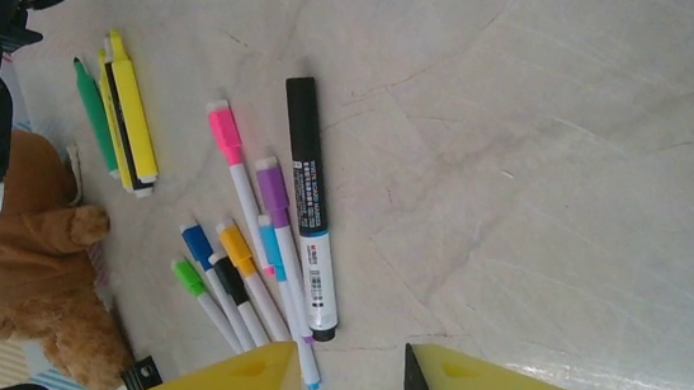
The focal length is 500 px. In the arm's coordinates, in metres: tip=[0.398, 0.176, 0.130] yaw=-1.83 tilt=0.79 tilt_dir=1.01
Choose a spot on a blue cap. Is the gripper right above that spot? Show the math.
Blue cap: at (197, 242)
Spot straight below the gripper: (583, 217)
Error right in the picture ≈ -0.266 m
Error up in the picture ≈ -0.077 m
Picture right, in the arm's axes = (cos(yaw), sin(yaw)) = (cos(-1.83), sin(-1.83)) = (-0.256, -0.967)
Picture up, in the arm's axes = (-sin(yaw), cos(yaw)) = (0.967, -0.256)
Move = error right × picture right + error up × picture up = -0.266 × (-0.256, -0.967) + (-0.077) × (0.967, -0.256) = (-0.006, 0.277) m
New position = tip + move = (0.398, 0.176) + (-0.006, 0.277) = (0.392, 0.453) m
Length of the move = √((-0.006)² + 0.277²) = 0.277 m
Lined up (within 0.02 m)? 0.277 ≥ 0.02, so no
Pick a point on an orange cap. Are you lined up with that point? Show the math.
Orange cap: at (235, 244)
Spot straight below the gripper: (583, 217)
Error right in the picture ≈ -0.215 m
Error up in the picture ≈ -0.065 m
Picture right, in the arm's axes = (cos(yaw), sin(yaw)) = (cos(-1.83), sin(-1.83)) = (-0.256, -0.967)
Picture up, in the arm's axes = (-sin(yaw), cos(yaw)) = (0.967, -0.256)
Move = error right × picture right + error up × picture up = -0.215 × (-0.256, -0.967) + (-0.065) × (0.967, -0.256) = (-0.008, 0.225) m
New position = tip + move = (0.398, 0.176) + (-0.008, 0.225) = (0.390, 0.401) m
Length of the move = √((-0.008)² + 0.225²) = 0.225 m
Lined up (within 0.02 m)? 0.225 ≥ 0.02, so no
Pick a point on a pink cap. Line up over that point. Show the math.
Pink cap: at (218, 116)
Spot straight below the gripper: (583, 217)
Error right in the picture ≈ -0.214 m
Error up in the picture ≈ 0.021 m
Picture right, in the arm's axes = (cos(yaw), sin(yaw)) = (cos(-1.83), sin(-1.83)) = (-0.256, -0.967)
Picture up, in the arm's axes = (-sin(yaw), cos(yaw)) = (0.967, -0.256)
Move = error right × picture right + error up × picture up = -0.214 × (-0.256, -0.967) + 0.021 × (0.967, -0.256) = (0.075, 0.202) m
New position = tip + move = (0.398, 0.176) + (0.075, 0.202) = (0.473, 0.378) m
Length of the move = √(0.075² + 0.202²) = 0.215 m
Lined up before moving (within 0.02 m)? 0.215 ≥ 0.02, so no
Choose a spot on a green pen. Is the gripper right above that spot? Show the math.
Green pen: at (93, 107)
Spot straight below the gripper: (583, 217)
Error right in the picture ≈ -0.425 m
Error up in the picture ≈ 0.014 m
Picture right, in the arm's axes = (cos(yaw), sin(yaw)) = (cos(-1.83), sin(-1.83)) = (-0.256, -0.967)
Picture up, in the arm's axes = (-sin(yaw), cos(yaw)) = (0.967, -0.256)
Move = error right × picture right + error up × picture up = -0.425 × (-0.256, -0.967) + 0.014 × (0.967, -0.256) = (0.122, 0.407) m
New position = tip + move = (0.398, 0.176) + (0.122, 0.407) = (0.520, 0.583) m
Length of the move = √(0.122² + 0.407²) = 0.425 m
Lined up (within 0.02 m)? 0.425 ≥ 0.02, so no
